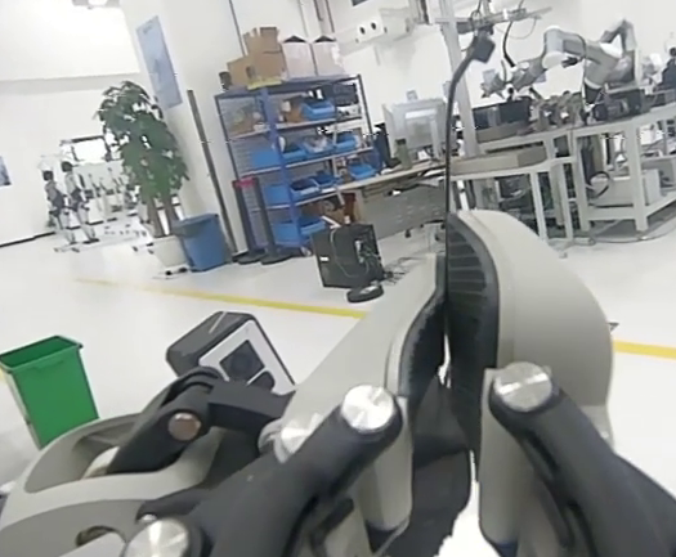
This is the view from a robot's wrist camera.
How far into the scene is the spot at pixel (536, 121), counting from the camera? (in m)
3.932 metres, roughly.

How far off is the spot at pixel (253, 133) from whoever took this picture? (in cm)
I'd say 487.2 centimetres.

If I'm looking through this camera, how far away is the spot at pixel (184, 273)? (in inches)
219.2 inches, roughly.

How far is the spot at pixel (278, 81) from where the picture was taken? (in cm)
About 462.5 centimetres.

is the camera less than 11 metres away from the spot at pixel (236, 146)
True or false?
true

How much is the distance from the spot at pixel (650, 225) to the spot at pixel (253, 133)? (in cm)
They're about 319.9 centimetres apart.

